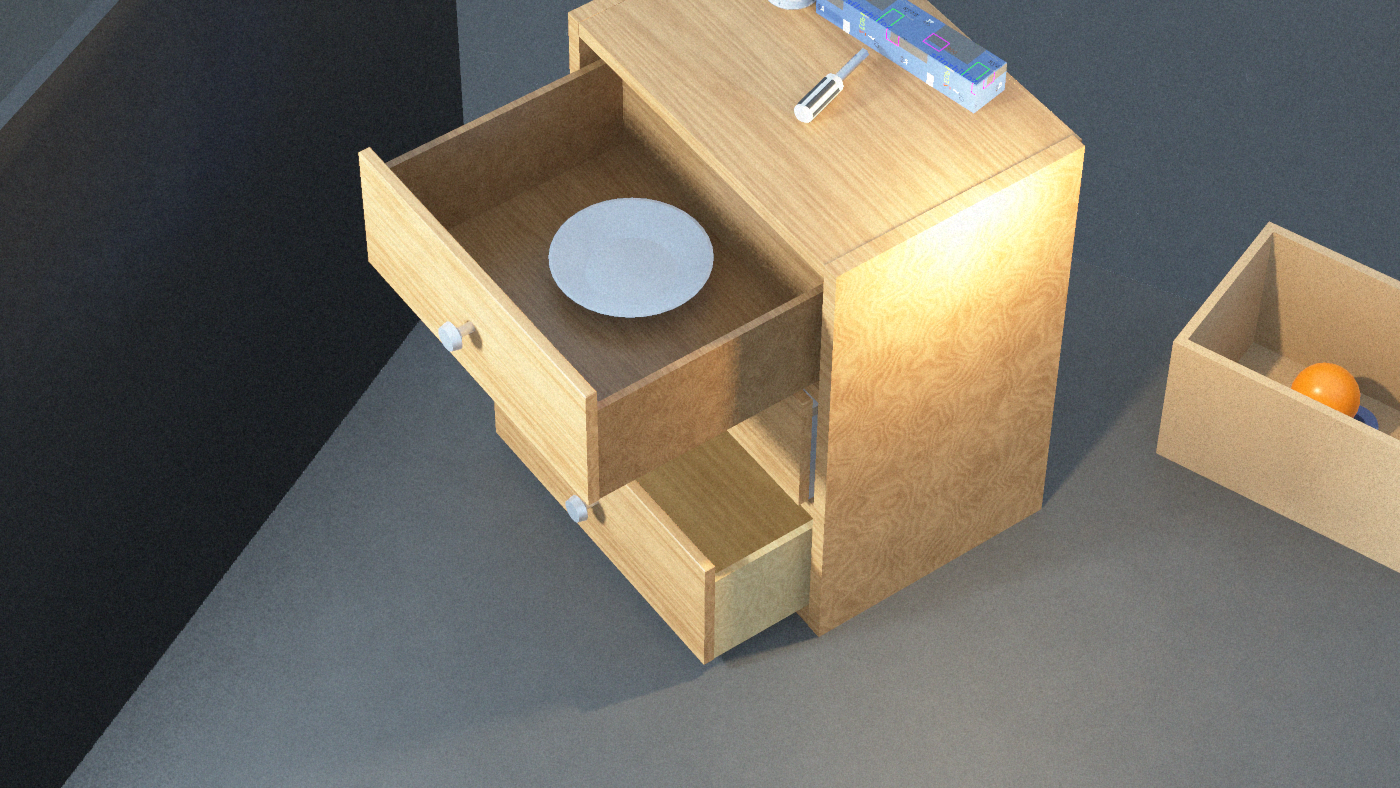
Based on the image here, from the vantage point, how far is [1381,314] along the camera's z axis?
3628 mm

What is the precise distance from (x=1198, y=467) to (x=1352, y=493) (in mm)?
178

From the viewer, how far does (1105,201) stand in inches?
189.22

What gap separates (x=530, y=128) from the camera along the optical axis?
3.364 m

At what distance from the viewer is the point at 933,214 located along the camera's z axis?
10.419ft

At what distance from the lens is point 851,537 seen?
3.426 metres

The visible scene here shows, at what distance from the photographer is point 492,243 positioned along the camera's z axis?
337.5 centimetres

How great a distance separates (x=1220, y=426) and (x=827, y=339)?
56.8 centimetres

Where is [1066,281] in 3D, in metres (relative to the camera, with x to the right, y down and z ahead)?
(0.344, -0.106, 3.365)

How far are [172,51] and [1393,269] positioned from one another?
1901mm

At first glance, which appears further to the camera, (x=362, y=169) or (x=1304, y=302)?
(x=1304, y=302)

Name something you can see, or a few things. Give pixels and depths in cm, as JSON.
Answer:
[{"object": "screwdriver", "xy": [826, 90], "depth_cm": 325.2}]

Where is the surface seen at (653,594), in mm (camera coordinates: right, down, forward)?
(-45, 195, 3492)

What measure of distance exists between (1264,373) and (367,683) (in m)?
0.996

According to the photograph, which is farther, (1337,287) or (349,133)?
(349,133)

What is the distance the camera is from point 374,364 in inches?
165.89

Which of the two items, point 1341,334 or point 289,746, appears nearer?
point 289,746

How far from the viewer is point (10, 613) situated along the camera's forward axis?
3589 mm
